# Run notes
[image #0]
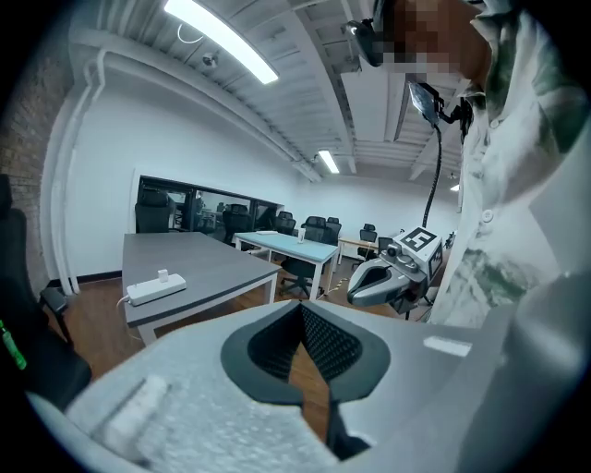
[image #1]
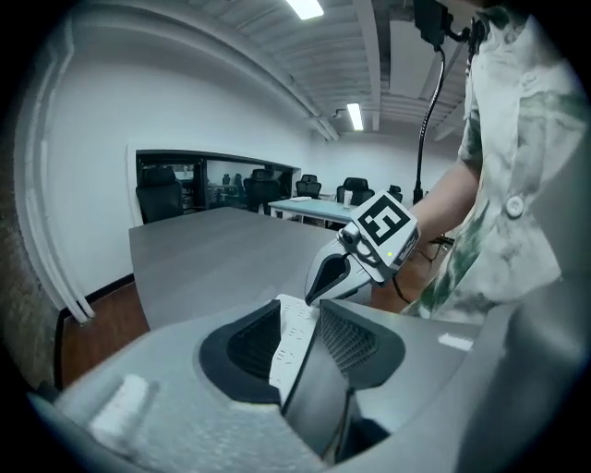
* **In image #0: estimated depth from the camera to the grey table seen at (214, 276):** 0.57 m.
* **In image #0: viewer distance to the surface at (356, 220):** 3.55 m.
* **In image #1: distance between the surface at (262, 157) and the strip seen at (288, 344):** 2.53 m.
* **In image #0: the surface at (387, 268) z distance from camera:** 0.22 m.
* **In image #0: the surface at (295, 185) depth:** 4.12 m.
